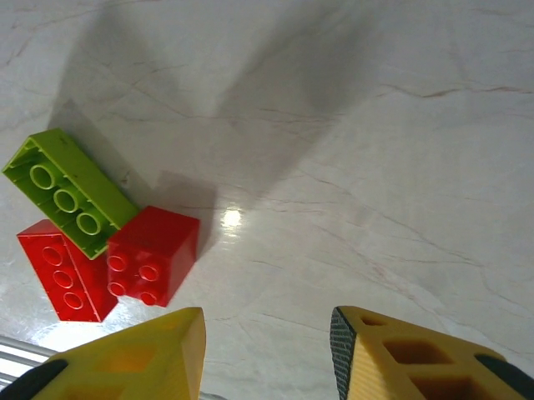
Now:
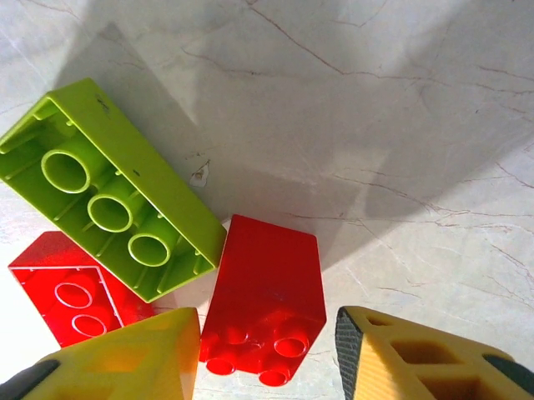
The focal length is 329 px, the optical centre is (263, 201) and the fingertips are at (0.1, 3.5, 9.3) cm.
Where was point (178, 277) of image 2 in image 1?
[104, 241]
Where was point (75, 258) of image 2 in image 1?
[52, 231]
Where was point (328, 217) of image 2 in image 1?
[205, 207]
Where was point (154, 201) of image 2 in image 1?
[86, 192]
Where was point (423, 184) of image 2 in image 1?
[254, 182]
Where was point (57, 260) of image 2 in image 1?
[43, 231]
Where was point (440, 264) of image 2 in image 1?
[288, 242]
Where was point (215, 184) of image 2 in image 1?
[135, 186]
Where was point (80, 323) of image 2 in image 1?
[57, 277]
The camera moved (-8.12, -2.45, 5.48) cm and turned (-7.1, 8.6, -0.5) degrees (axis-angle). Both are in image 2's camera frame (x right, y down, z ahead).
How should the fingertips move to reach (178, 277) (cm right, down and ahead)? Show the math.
In image 1: (104, 241)
Lens distortion: small
Corrected for the turn = (104, 241) rotated by (7.1, -8.6, 0.5) degrees = (39, 200)
Shift in x = 39 − 178 = -139 px
Pixels from centre = 39 − 263 = -224 px
Depth = (focal length × move right − pixels from centre × move ahead) ÷ shift = (329 × (-8.12) − (-224) × 5.48) ÷ (-139) = (-2671.48 − (-1227.52)) ÷ (-139) = -1443.96 ÷ (-139) = 10.4 cm
Right of the camera = (x − centre x) × depth ÷ focal length = (178 − 263) × 10.4 ÷ 329 = -2.7 cm
Down from the camera = (y − centre y) × depth ÷ focal length = (277 − 201) × 10.4 ÷ 329 = 2.4 cm
Offset = (right, down, depth) − fingertips = (-2.7, 2.4, 10.4) − (0.1, 3.5, 9.3) = (-2.8, -1.1, 1.1) cm
Would closing now pinch that exact spot? maybe
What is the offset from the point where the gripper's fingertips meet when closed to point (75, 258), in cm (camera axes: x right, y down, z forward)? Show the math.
In image 1: (52, 231)
Lens distortion: small
Corrected for the turn = (52, 231) rotated by (7.1, -8.6, 0.5) degrees = (-25, 189)
Shift in x = -25 − 75 = -100 px
Pixels from centre = -25 − 263 = -288 px
Depth = (focal length × move right − pixels from centre × move ahead) ÷ shift = (329 × (-8.12) − (-288) × 5.48) ÷ (-100) = (-2671.48 − (-1578.24)) ÷ (-100) = -1093.24 ÷ (-100) = 10.9 cm
Right of the camera = (x − centre x) × depth ÷ focal length = (75 − 263) × 10.9 ÷ 329 = -6.2 cm
Down from the camera = (y − centre y) × depth ÷ focal length = (258 − 201) × 10.9 ÷ 329 = 1.9 cm
Offset = (right, down, depth) − fingertips = (-6.2, 1.9, 10.9) − (0.1, 3.5, 9.3) = (-6.3, -1.6, 1.6) cm
Would closing now pinch that exact spot? no
